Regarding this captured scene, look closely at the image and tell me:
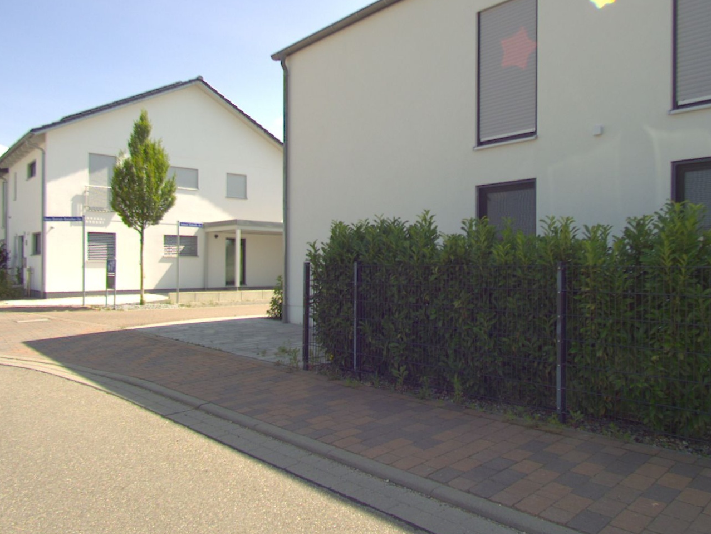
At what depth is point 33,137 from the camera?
810 inches

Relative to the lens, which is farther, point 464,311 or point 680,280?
point 464,311

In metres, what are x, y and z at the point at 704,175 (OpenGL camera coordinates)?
(4.02, 1.02, -6.33)

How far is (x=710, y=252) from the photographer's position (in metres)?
4.21

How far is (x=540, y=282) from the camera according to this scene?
5.03 m

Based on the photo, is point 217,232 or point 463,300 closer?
point 463,300

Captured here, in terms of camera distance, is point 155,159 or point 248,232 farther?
point 248,232

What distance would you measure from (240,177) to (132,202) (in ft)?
27.7

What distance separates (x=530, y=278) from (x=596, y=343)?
2.66ft

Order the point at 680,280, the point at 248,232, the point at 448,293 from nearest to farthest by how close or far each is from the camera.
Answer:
the point at 680,280
the point at 448,293
the point at 248,232

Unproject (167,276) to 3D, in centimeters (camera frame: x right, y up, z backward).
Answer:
(-803, -38, -2394)

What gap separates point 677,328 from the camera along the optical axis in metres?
4.10

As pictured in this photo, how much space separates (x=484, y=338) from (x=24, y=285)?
2424 centimetres

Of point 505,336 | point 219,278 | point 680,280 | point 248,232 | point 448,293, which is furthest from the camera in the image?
point 219,278

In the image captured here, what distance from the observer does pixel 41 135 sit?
805 inches

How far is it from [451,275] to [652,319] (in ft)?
6.09

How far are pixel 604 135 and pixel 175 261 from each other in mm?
20335

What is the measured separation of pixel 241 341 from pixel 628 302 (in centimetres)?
693

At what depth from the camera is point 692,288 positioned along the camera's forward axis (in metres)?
4.07

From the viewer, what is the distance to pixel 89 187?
21968mm

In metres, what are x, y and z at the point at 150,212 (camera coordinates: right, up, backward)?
(-6.82, 1.78, -18.59)

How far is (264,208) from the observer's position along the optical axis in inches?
1061

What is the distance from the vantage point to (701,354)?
402cm
